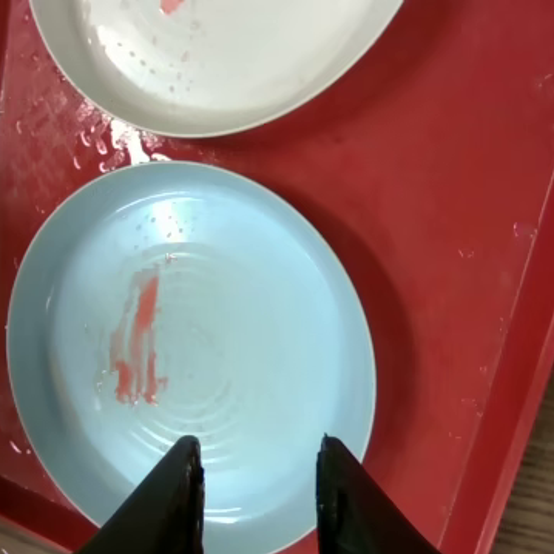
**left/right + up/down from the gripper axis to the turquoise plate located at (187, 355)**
1.4 inches left, 2.6 inches down

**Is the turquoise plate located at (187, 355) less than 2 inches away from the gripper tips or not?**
no

